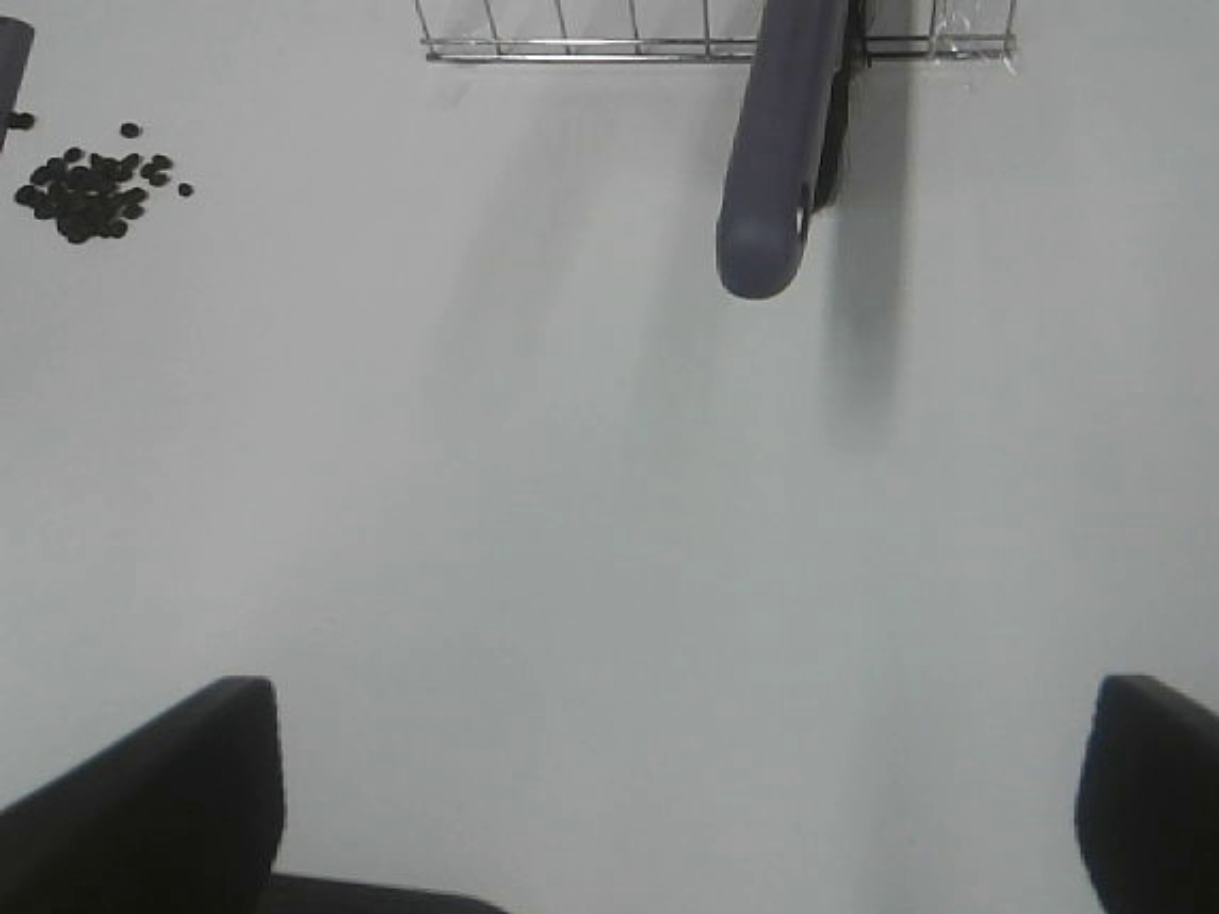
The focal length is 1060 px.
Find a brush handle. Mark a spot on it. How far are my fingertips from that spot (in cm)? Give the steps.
Where the fingertips would meet: pixel (684, 751), depth ≈ 12.0 cm
Brush handle: pixel (778, 139), depth ≈ 33.3 cm
Ahead = object depth - fingertip depth = 33.3 - 12.0 = 21.3 cm
Right of the fingertips ≈ 3.0 cm
Down from the fingertips ≈ -13.6 cm
Straight-line distance = √(ahead² + right² + down²) = √(21.3² + 3.0² + (-13.6)²) = 25.4 cm
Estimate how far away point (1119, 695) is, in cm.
11.2
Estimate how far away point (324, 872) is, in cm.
38.0
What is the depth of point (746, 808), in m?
0.375
